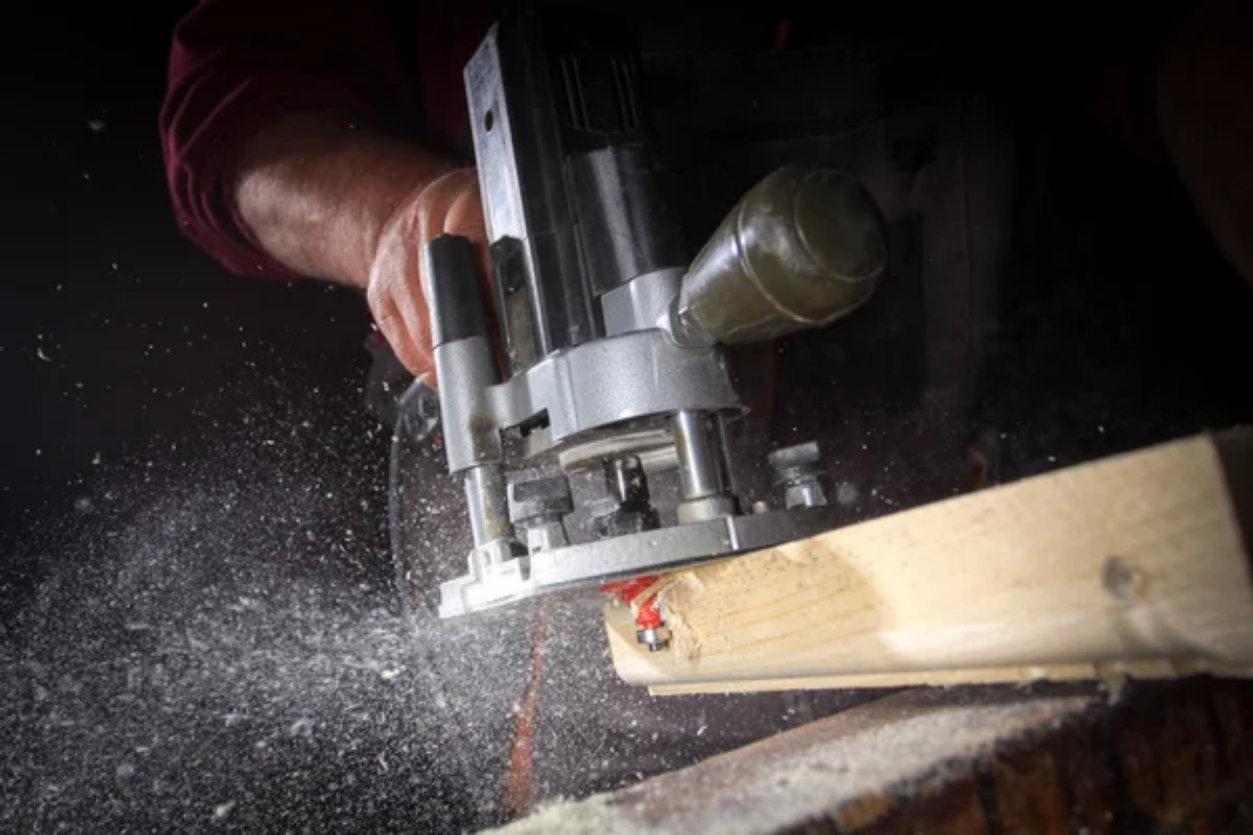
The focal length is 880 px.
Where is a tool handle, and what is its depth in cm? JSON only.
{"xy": [786, 257], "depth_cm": 26.3}
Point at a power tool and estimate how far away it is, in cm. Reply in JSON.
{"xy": [619, 328], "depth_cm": 39.2}
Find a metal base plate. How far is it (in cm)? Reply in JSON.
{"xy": [627, 556], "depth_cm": 35.4}
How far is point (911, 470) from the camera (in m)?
0.584
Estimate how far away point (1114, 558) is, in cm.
26.0
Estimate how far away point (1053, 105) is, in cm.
56.9
